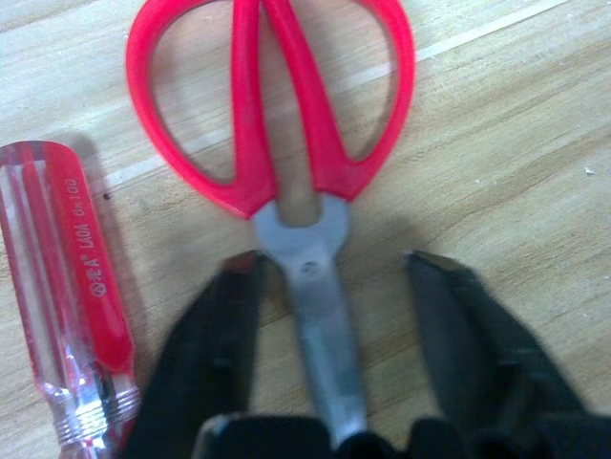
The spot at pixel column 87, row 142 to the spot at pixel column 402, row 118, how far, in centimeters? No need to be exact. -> ~10 centimeters
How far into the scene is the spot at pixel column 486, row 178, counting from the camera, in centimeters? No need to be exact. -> ~11 centimeters
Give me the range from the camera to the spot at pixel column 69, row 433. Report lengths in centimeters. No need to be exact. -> ~8 centimeters
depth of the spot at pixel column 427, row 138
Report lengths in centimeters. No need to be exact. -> ~11 centimeters
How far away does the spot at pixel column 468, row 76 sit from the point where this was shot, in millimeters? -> ~120 millimeters
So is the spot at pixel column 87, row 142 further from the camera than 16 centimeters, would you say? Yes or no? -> no
